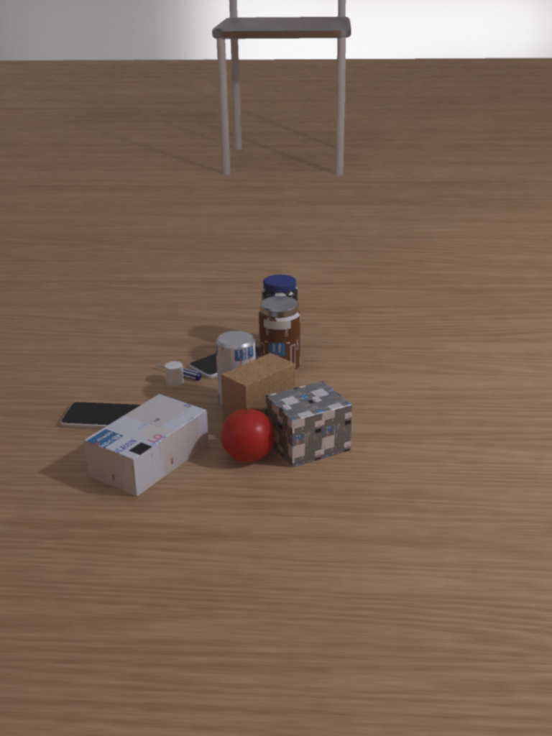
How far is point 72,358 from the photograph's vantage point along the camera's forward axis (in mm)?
1669

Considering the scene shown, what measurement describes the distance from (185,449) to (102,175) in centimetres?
184.0

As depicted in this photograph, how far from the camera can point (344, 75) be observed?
9.015 feet

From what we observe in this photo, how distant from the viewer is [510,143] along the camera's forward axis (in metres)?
3.284

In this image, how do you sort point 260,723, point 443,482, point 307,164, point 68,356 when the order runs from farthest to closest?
point 307,164 > point 68,356 > point 443,482 > point 260,723

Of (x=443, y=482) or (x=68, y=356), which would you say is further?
(x=68, y=356)

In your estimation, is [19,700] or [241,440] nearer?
[19,700]

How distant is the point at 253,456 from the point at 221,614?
0.314 m

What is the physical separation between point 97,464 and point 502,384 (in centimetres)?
73.1

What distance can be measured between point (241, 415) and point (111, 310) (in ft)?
2.202

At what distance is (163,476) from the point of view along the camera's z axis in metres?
1.298

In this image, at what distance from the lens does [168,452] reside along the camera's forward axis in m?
1.294

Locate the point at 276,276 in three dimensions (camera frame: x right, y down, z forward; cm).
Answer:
(0.1, -17.5, 165.4)

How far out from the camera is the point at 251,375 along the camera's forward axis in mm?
1383

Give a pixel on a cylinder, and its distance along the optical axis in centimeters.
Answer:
(174, 373), 154.9 centimeters

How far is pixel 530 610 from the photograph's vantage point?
1036mm

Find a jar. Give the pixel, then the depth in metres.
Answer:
(280, 328), 1.549 metres

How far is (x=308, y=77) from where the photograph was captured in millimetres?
4808

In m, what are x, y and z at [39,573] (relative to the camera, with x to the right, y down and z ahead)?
(-0.303, 0.263, 1.107)
